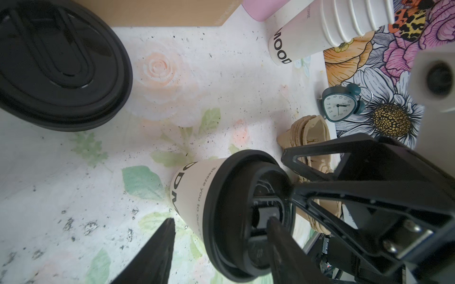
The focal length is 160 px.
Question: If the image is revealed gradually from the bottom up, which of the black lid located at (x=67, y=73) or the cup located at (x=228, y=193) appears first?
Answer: the cup

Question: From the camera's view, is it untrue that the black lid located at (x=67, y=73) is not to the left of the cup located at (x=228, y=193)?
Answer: yes

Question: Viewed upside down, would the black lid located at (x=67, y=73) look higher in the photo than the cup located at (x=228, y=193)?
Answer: no

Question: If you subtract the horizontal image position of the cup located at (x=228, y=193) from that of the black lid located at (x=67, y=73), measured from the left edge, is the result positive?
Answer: no

